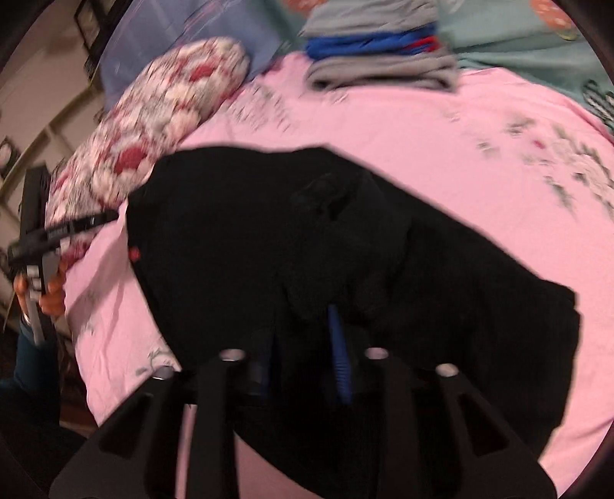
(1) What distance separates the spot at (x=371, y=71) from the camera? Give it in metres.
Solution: approximately 0.263 m
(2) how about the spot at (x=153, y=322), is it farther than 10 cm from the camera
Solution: yep
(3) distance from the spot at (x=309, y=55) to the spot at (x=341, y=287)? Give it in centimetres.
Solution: approximately 36.4 cm
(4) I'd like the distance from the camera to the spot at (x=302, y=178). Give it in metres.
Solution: approximately 0.218 m
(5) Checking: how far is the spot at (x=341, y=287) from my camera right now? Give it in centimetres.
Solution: approximately 14.9 cm
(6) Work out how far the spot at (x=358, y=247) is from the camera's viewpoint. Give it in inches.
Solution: approximately 6.3 in
